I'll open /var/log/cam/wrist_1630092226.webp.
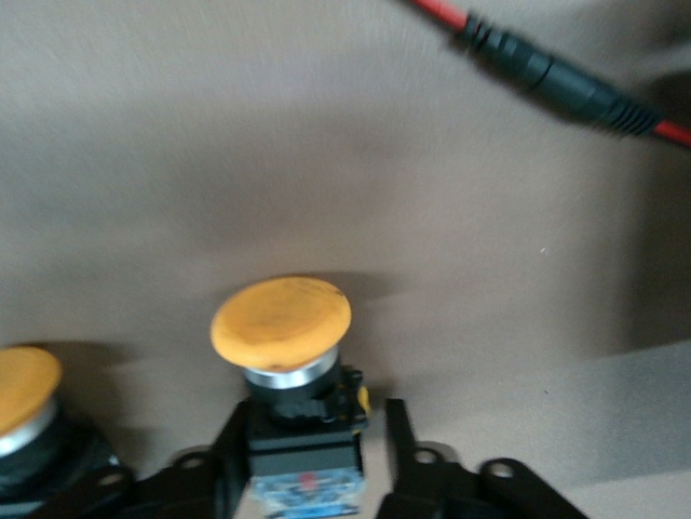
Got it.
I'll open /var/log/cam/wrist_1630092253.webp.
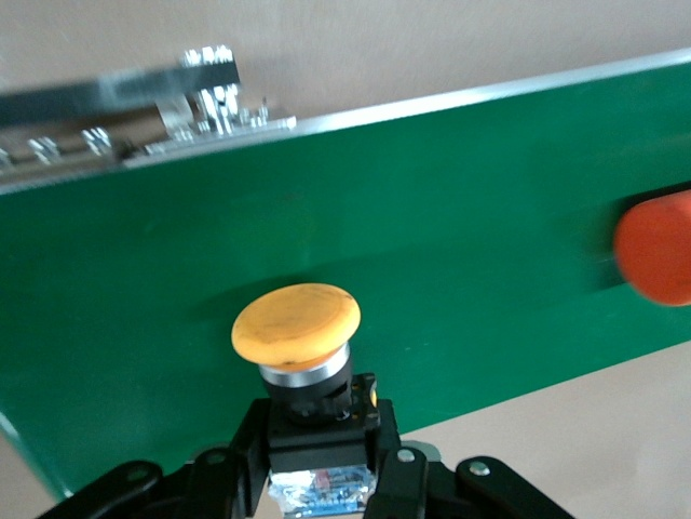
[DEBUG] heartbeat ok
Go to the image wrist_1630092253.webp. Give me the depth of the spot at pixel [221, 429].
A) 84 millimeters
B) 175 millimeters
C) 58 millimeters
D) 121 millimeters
B
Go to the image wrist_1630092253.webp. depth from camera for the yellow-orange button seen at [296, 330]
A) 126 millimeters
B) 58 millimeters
A
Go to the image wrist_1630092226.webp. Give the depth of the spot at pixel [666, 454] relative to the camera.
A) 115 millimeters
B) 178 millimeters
B
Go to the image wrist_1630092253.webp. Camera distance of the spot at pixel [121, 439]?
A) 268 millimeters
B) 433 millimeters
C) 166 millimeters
C
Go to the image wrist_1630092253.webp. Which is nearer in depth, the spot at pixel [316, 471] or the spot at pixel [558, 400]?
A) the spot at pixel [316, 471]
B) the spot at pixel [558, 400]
A
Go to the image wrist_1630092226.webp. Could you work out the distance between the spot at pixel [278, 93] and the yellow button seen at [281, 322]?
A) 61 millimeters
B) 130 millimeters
A
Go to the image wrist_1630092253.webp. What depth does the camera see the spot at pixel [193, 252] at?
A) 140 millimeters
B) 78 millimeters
A
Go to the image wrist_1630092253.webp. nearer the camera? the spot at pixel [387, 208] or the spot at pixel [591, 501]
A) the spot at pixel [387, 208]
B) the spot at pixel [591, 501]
A
